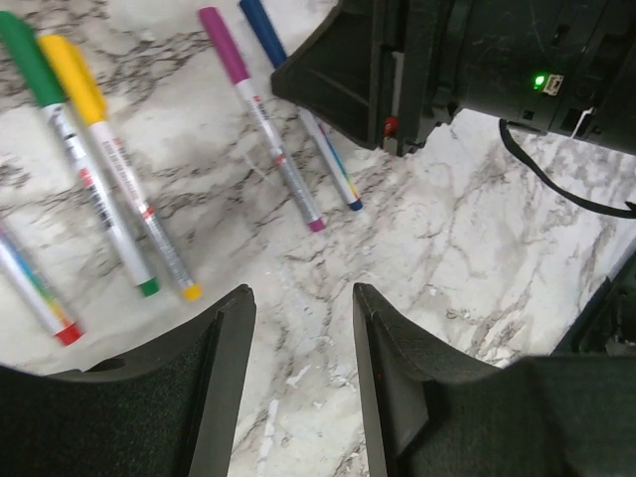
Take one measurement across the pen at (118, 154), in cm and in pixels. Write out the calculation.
Real size ≈ 14.1 cm
Edge pixels: (51, 34), (199, 297)
Size in the image = sqrt((199 - 51)^2 + (297 - 34)^2) = 302 px
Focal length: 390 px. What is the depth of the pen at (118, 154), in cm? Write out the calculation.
Depth = focal length * real size / size in the image = 390 * 14.1 / 302 = 18.2 cm
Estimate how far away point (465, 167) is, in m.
0.33
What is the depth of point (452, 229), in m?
0.32
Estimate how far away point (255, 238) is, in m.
0.24
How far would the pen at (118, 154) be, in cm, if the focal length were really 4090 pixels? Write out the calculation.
Depth = focal length * real size / size in the image = 4090 * 14.1 / 302 = 191.0 cm
